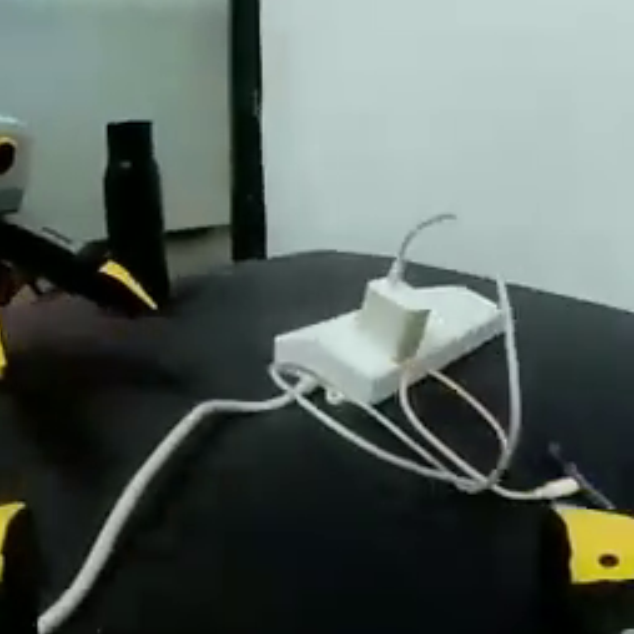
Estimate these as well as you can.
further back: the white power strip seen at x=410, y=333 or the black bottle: The black bottle.
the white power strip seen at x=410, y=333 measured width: 3.0 inches.
